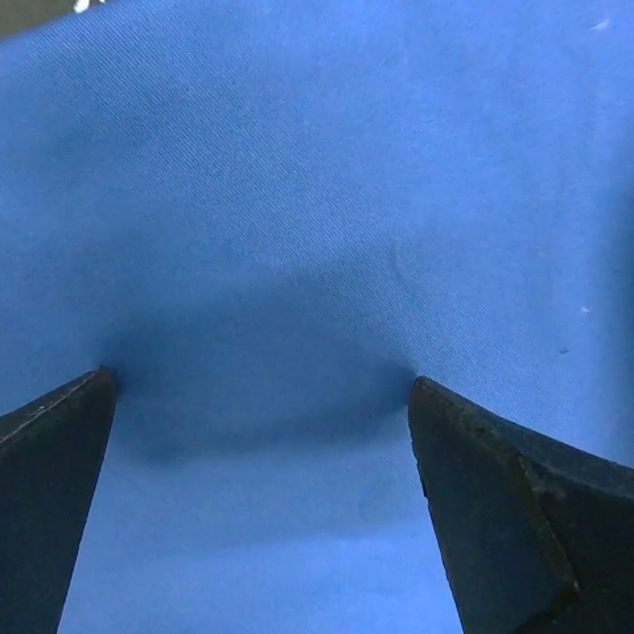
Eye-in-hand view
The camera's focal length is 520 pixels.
Estimate the left/right move needed to align the gripper with the blue fabric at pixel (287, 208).
0.8 centimeters right
4 centimeters forward along the gripper axis — would that still leave it short of the blue fabric?
A. Yes
B. No
B
